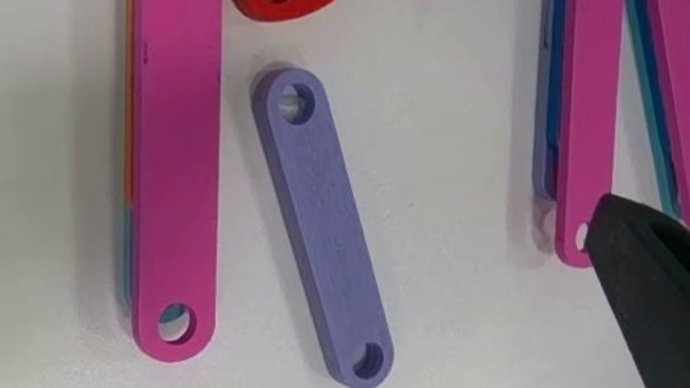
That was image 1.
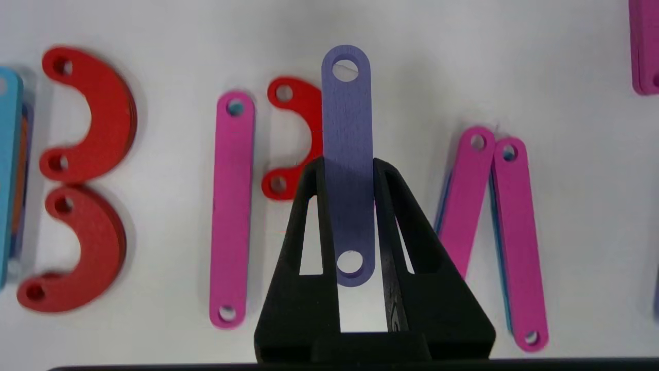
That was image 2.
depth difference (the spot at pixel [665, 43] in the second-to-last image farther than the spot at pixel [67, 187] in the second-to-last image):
10 cm
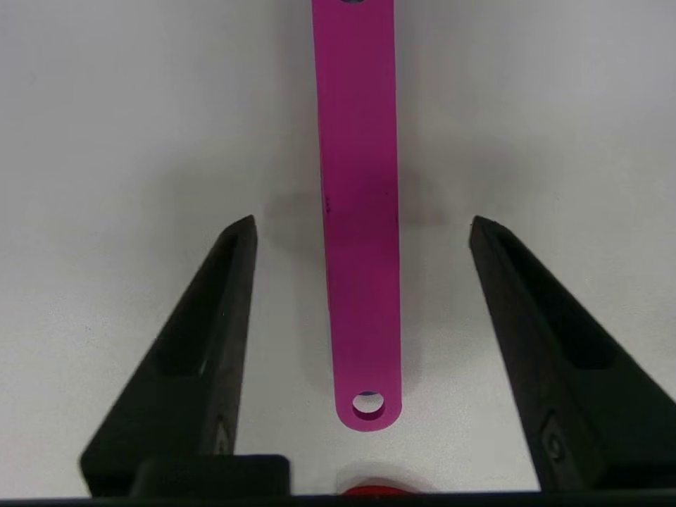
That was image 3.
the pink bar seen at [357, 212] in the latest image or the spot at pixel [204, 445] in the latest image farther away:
the pink bar seen at [357, 212] in the latest image
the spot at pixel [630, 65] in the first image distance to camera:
29 cm
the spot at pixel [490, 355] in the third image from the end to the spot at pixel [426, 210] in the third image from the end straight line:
5 cm
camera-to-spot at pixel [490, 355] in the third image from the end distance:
26 cm
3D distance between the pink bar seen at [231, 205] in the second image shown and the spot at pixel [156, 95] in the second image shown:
7 cm
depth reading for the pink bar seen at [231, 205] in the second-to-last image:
18 cm
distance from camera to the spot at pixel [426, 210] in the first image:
24 cm
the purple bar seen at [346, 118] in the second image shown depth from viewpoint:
12 cm
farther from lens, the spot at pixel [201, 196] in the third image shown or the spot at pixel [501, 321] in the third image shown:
the spot at pixel [201, 196] in the third image shown
